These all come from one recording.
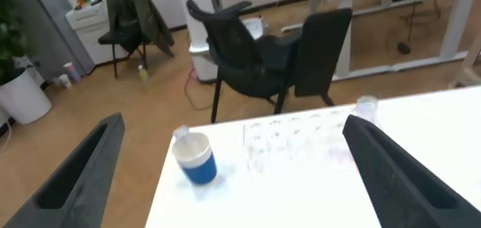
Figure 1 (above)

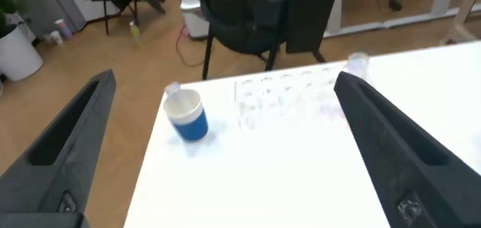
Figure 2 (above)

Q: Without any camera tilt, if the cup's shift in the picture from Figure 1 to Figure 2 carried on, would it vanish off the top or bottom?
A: top
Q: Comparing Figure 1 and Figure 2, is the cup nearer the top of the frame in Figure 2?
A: yes
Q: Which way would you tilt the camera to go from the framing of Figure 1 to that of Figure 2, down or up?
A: down
